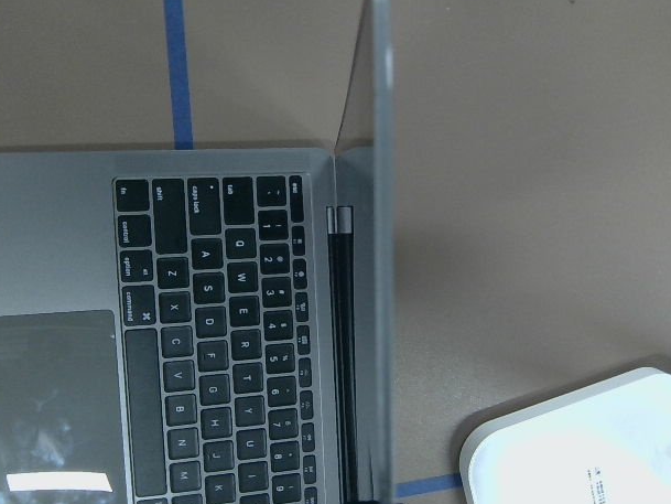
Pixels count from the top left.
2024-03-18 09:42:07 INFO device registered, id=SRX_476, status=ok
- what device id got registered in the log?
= SRX_476
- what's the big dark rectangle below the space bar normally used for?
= moving the cursor
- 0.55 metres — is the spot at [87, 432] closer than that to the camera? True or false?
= true
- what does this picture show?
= it's a top-down view of an open laptop on a brownish surface, with a white rounded object near the corner.
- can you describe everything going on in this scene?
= an open grey laptop with black keys sits on a brownish surface, seen from above and turned sideways. a white object with rounded corners is in the bottom right. there are also strips of blue tape on the surface.
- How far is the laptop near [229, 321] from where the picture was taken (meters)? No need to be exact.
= 0.30
